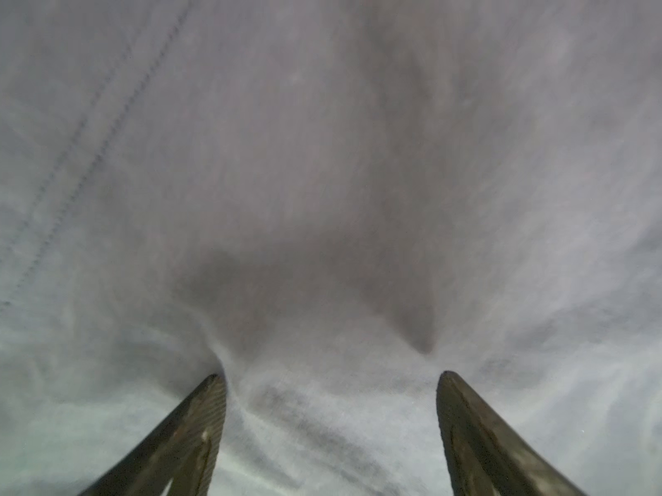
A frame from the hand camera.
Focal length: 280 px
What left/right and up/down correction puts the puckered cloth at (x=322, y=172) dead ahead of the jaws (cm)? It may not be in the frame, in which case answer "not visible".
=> 0.2 cm left; 6.6 cm up.
